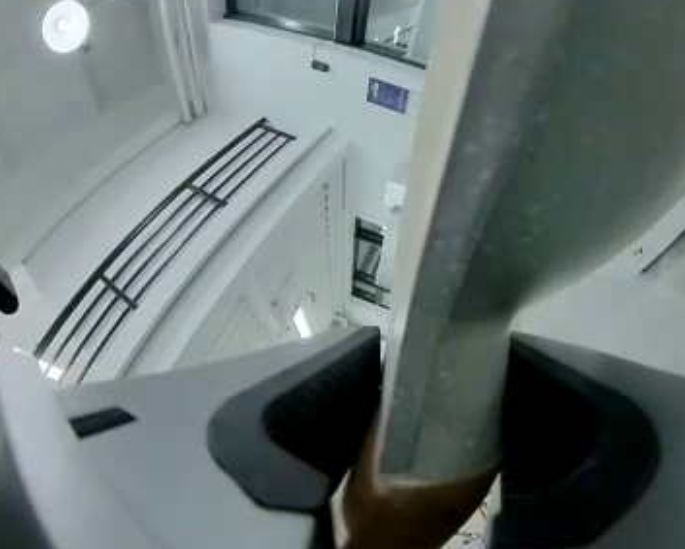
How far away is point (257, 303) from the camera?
132.24 inches

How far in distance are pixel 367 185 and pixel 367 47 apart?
5.237 ft

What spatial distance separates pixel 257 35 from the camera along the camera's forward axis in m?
2.437

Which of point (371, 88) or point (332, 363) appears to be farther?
point (371, 88)

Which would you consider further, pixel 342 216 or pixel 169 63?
pixel 342 216

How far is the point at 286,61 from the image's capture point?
2536 millimetres

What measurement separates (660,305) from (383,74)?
2.704 metres

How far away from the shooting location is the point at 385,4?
6.286ft

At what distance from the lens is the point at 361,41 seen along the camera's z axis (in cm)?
229.4

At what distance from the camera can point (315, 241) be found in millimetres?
4031

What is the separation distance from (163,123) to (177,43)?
0.949 metres

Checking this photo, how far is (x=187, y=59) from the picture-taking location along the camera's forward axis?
9.062 feet

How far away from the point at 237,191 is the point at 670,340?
3.154 meters

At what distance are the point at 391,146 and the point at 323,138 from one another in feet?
2.497

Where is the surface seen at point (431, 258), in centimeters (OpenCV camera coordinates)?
(2.0, -0.3, 6.5)

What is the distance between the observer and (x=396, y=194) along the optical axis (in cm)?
298.5

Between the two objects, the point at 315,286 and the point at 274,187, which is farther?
the point at 315,286

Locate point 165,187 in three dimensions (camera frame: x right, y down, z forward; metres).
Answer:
(-1.852, -0.785, 2.893)

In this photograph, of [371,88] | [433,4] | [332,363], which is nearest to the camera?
[332,363]

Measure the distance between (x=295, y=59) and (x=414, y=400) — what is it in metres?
3.240

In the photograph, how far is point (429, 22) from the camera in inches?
72.01

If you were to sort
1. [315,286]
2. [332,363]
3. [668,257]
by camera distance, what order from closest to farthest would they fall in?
[332,363]
[668,257]
[315,286]

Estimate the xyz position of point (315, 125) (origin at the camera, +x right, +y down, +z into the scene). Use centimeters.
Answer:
(-37.0, -162.1, 304.2)
